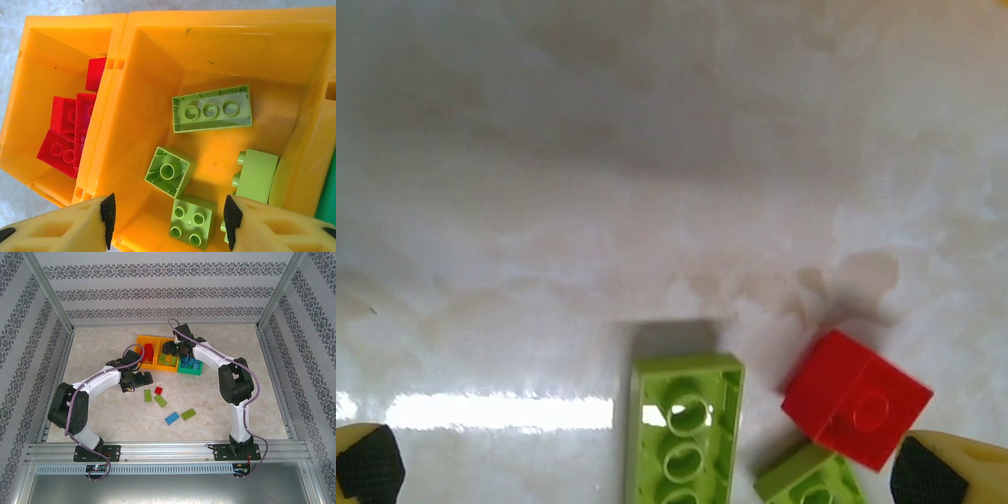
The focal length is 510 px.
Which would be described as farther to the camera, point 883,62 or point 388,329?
point 883,62

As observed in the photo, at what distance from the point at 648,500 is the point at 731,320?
0.062m

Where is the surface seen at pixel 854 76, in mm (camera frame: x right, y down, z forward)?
(53, -51, 153)

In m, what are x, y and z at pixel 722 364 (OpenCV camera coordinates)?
(0.015, 0.033, 0.148)

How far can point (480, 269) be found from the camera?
0.129m

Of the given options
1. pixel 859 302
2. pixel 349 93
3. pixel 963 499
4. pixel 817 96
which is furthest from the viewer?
pixel 859 302

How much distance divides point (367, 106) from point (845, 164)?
0.431ft

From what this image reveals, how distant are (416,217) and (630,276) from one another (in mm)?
58

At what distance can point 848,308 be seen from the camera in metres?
0.173

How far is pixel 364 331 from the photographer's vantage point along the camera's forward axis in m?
0.122

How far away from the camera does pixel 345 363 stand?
0.402 feet

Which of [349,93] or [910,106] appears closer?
[349,93]

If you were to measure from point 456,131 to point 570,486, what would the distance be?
0.109m

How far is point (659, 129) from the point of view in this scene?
5.38 inches

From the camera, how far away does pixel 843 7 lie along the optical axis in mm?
146

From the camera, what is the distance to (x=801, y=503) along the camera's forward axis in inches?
6.68

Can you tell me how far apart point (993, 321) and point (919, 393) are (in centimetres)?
6.1

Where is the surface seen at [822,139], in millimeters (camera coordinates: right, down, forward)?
(45, -33, 154)

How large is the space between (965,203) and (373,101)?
0.182m

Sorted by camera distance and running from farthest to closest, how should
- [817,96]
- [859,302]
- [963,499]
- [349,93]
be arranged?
[859,302]
[817,96]
[349,93]
[963,499]

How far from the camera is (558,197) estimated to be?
0.132 m

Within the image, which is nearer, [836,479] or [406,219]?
[406,219]

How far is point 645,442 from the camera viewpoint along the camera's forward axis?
0.484 ft
